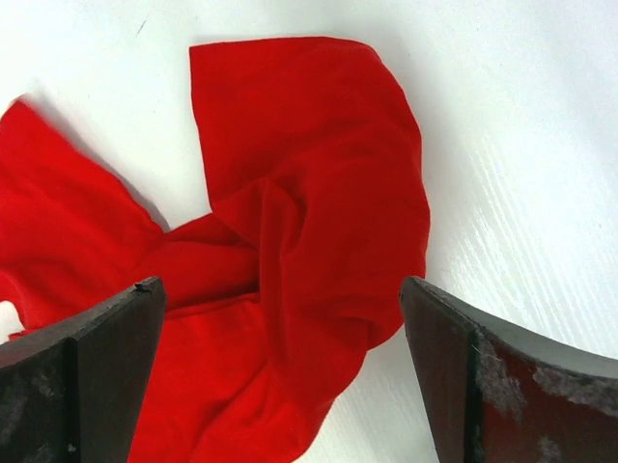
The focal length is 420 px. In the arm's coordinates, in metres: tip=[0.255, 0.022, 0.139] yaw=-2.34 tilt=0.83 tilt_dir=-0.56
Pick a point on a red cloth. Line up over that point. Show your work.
Red cloth: at (284, 269)
Where the gripper would land: (310, 263)
Error right in the picture ≈ -0.014 m
Error up in the picture ≈ -0.003 m
Picture right, in the arm's axes = (cos(yaw), sin(yaw)) = (cos(-2.34), sin(-2.34)) = (-0.696, -0.718)
Picture up, in the arm's axes = (-sin(yaw), cos(yaw)) = (0.718, -0.696)
Move = error right × picture right + error up × picture up = -0.014 × (-0.696, -0.718) + (-0.003) × (0.718, -0.696) = (0.008, 0.012) m
New position = tip + move = (0.255, 0.022) + (0.008, 0.012) = (0.263, 0.034) m
Length of the move = √(0.008² + 0.012²) = 0.014 m
Already lined up (within 0.02 m)? 0.014 < 0.02, so yes
